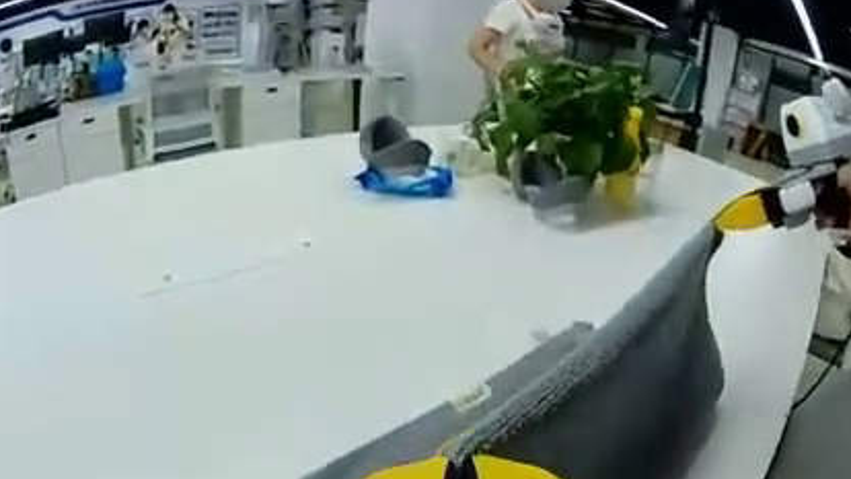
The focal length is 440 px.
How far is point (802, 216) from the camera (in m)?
0.298
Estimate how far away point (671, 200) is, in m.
0.968
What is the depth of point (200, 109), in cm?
218.0
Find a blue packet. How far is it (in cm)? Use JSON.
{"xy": [434, 181], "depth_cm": 77.6}
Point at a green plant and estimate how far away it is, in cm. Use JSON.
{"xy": [562, 109], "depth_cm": 74.6}
